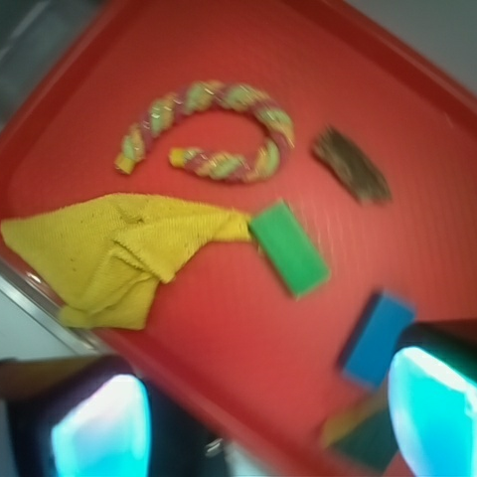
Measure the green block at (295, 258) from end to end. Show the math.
Actual size: about 5.9 cm
Endpoints: (264, 210), (314, 287)
Size in the image = sqrt((314 - 264)^2 + (287 - 210)^2) = 92 px
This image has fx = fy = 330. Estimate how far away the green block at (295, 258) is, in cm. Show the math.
Depth = focal length * actual size / size in the image = 330 * 5.9 / 92 = 21.2 cm
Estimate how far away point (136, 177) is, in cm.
22.2
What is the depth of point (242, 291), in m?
0.220
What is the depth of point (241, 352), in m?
0.216
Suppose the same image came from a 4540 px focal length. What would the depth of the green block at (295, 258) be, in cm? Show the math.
Depth = focal length * actual size / size in the image = 4540 * 5.9 / 92 = 291.2 cm
